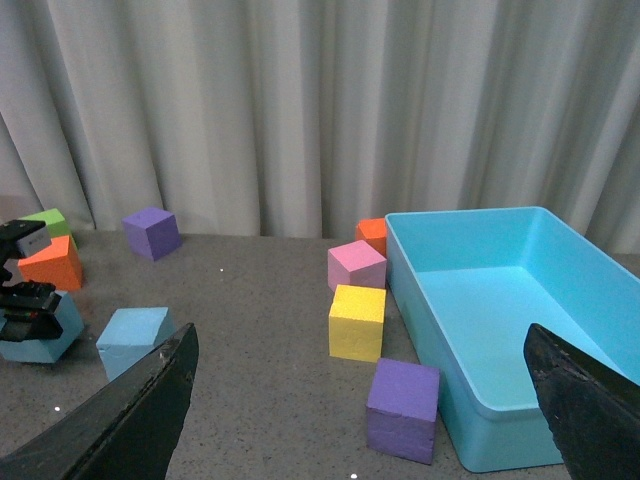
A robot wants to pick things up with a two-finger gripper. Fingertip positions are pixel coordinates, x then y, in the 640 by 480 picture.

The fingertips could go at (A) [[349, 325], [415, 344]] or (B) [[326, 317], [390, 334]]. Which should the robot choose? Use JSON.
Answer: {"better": "B", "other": "finger_hits_object"}

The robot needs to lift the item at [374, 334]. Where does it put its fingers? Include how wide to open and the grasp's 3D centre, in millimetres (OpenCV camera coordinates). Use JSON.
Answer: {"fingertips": [[325, 322], [388, 324]], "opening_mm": 72, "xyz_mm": [42, 90, 459]}

